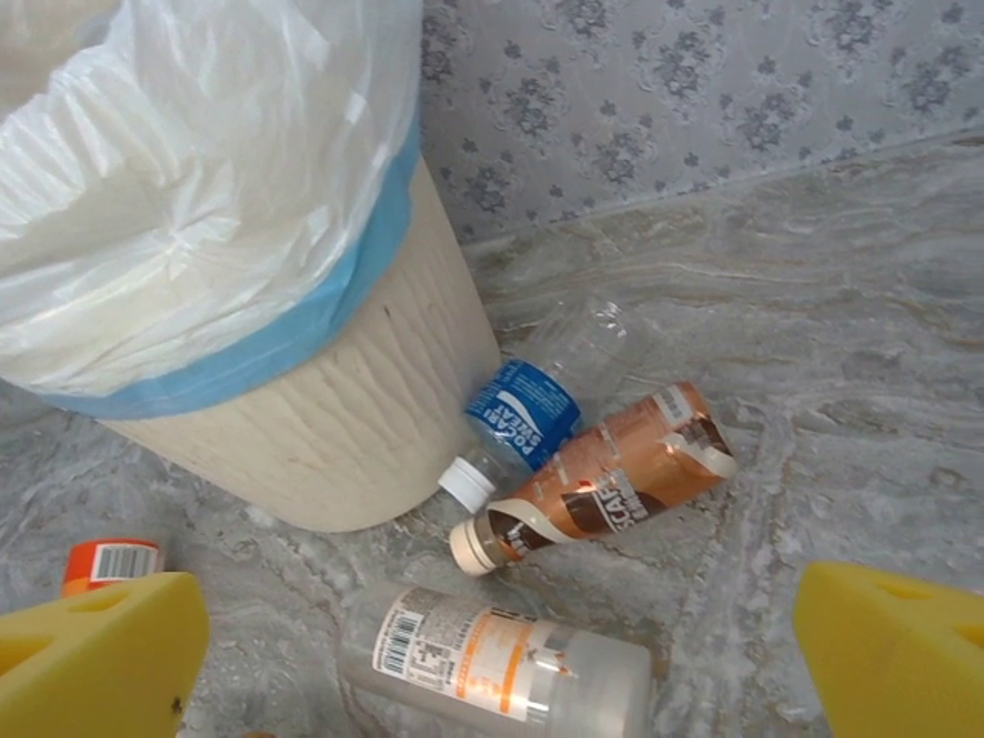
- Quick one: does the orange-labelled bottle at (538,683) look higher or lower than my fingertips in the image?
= Lower.
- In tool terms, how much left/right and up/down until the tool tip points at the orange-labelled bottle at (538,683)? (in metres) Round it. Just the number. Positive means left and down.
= -0.02, 0.17
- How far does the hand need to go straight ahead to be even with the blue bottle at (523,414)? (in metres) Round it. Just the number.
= 0.24
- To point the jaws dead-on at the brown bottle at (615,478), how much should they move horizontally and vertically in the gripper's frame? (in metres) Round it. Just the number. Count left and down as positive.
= -0.06, 0.11
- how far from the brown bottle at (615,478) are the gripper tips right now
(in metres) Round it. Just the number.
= 0.23
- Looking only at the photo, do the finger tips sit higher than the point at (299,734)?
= Yes.
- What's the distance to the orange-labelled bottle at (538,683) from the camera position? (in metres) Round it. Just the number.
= 0.26
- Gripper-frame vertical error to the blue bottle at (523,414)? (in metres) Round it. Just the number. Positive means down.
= 0.10
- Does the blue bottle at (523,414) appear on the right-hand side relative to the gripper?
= Yes.
